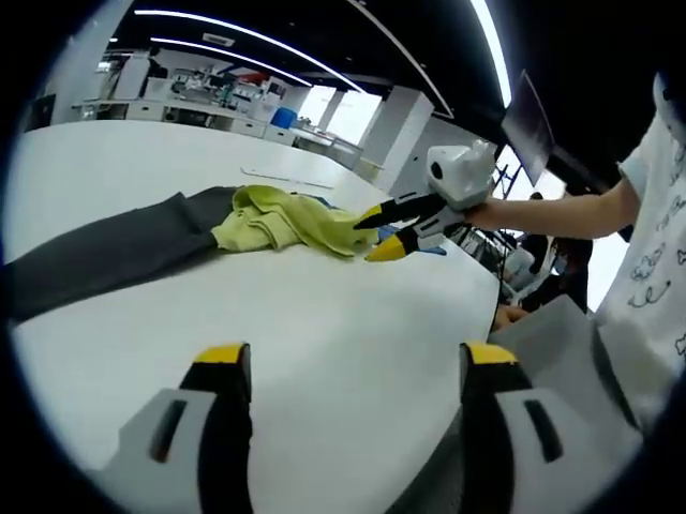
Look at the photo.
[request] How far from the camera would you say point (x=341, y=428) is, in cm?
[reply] About 12.5 cm.
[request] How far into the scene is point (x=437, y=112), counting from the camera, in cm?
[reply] About 450.8 cm.
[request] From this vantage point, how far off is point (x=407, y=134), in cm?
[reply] About 426.5 cm.
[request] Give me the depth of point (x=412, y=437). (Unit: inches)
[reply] About 5.3 in.
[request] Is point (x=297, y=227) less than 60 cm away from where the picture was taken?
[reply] Yes.
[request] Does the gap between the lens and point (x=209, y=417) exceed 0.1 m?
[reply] No.
